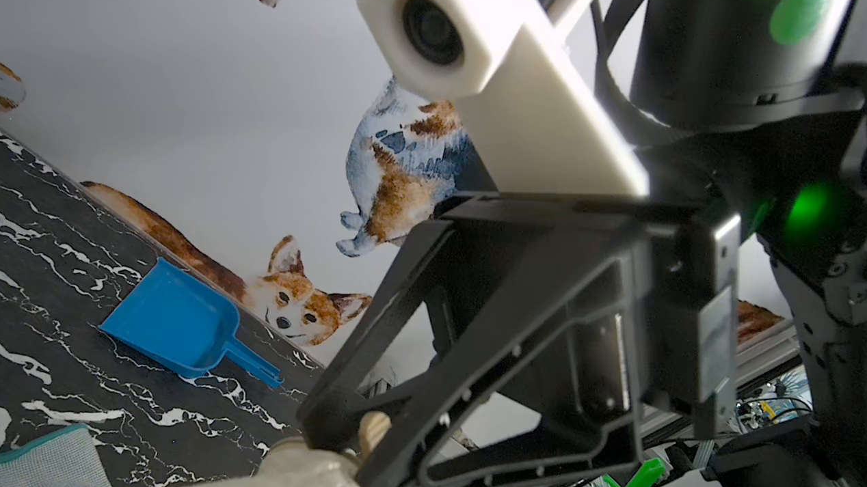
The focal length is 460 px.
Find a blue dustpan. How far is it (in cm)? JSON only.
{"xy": [172, 320], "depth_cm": 50.5}
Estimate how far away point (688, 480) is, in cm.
36.2
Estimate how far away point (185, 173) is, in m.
0.577
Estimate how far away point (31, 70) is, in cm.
53.0
